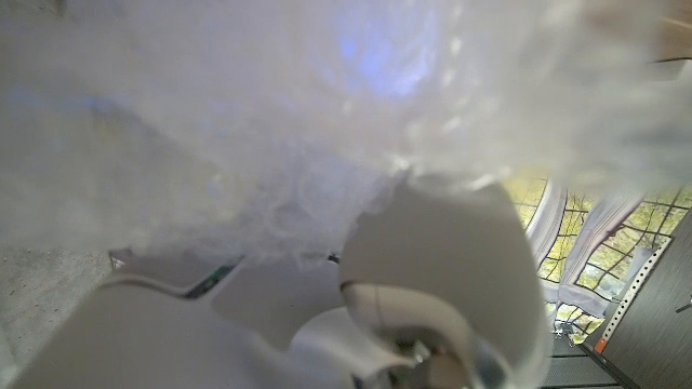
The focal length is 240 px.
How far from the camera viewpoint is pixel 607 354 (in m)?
1.588

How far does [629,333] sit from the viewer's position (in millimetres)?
1536

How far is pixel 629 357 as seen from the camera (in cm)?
148.0

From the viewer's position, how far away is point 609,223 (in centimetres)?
74.4

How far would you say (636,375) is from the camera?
4.633 ft

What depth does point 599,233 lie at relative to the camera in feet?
2.490

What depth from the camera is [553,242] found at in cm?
71.3

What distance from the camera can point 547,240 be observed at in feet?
2.312

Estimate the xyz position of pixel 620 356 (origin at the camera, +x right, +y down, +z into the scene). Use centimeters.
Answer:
(171.2, 89.9, 152.7)

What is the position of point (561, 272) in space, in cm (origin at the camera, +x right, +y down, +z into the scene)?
(68.4, 20.9, 77.7)

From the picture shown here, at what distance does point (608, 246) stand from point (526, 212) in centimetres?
37.8

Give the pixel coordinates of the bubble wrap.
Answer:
(270, 118)
